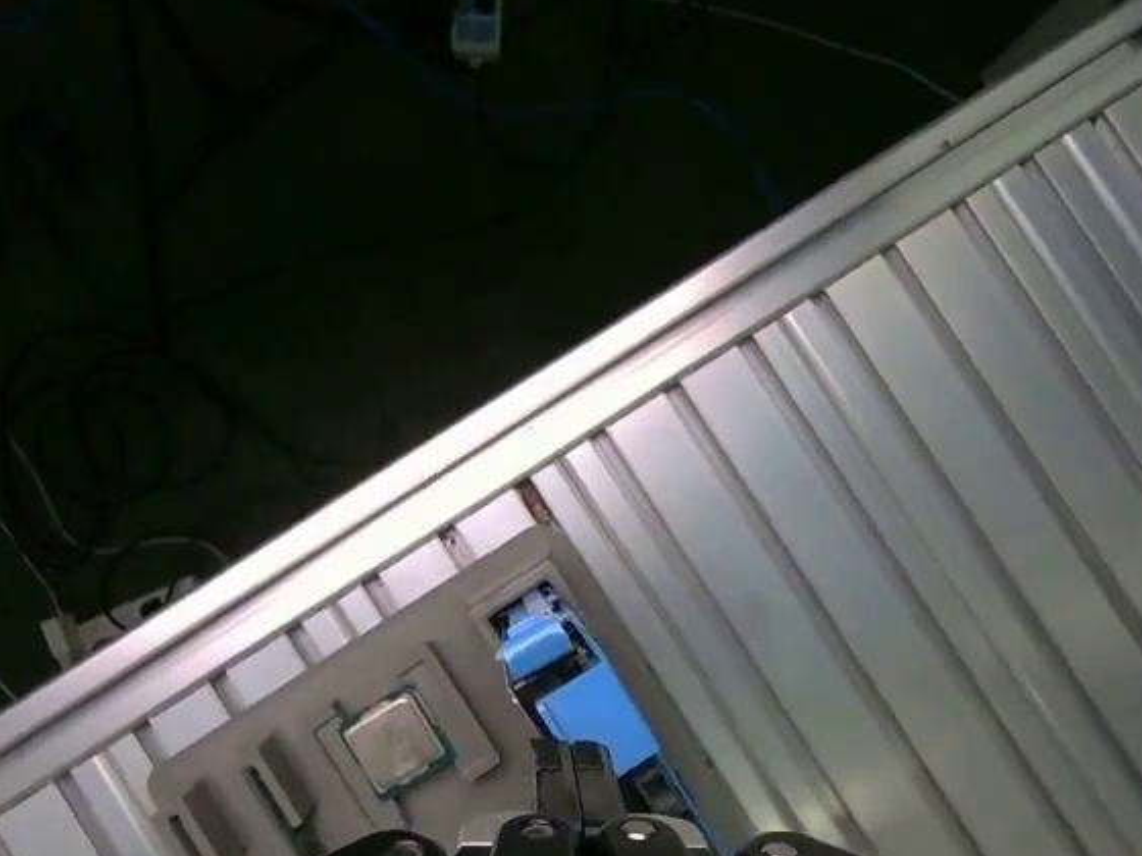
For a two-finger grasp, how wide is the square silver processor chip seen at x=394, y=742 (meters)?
0.034 m

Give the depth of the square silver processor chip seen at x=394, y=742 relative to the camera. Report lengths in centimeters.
33.0 cm

